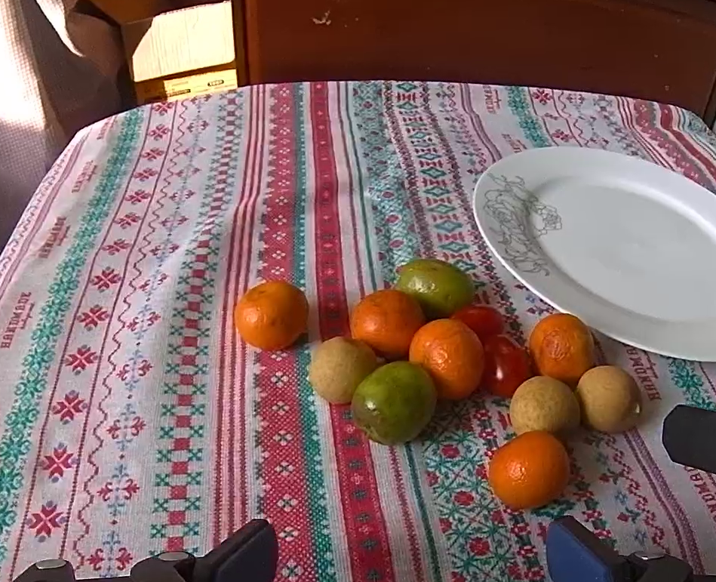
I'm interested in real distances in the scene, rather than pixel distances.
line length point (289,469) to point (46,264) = 206 mm
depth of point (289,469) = 205 mm
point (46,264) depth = 301 mm
